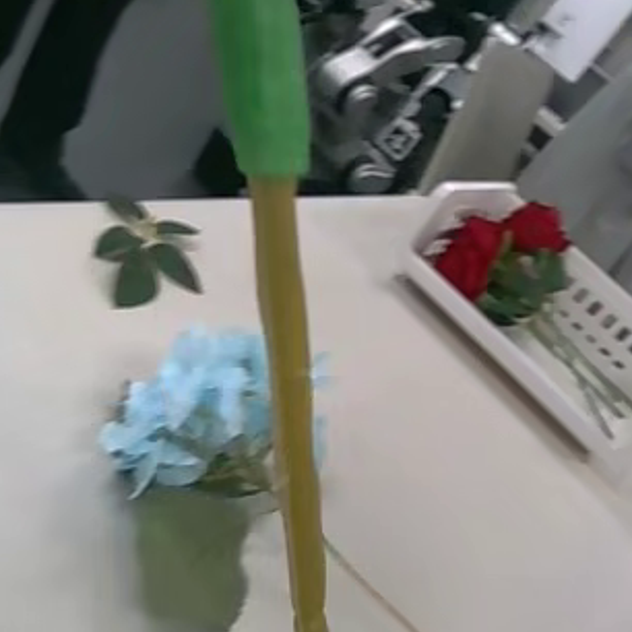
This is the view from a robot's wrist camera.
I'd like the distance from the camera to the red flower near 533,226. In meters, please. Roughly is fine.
1.00
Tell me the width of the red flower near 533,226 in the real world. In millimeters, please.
65
